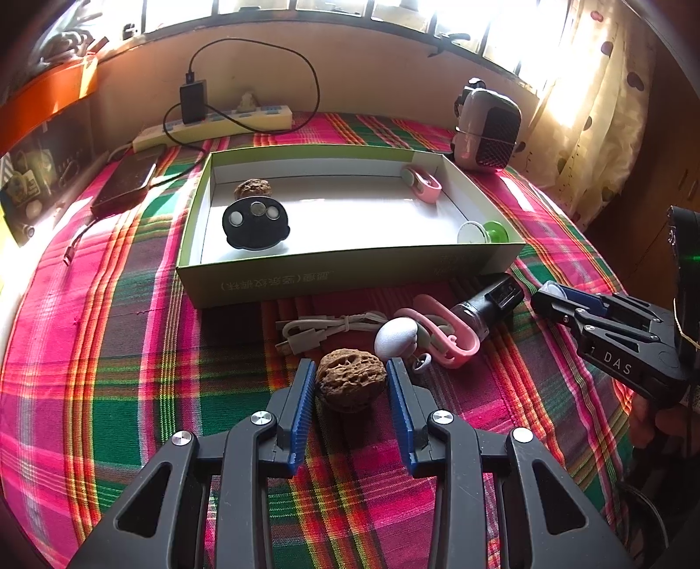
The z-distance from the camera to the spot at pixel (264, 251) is 6.8in.
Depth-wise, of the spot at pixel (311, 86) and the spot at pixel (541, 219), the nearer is the spot at pixel (541, 219).
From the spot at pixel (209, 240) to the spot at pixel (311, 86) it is 16.2in.
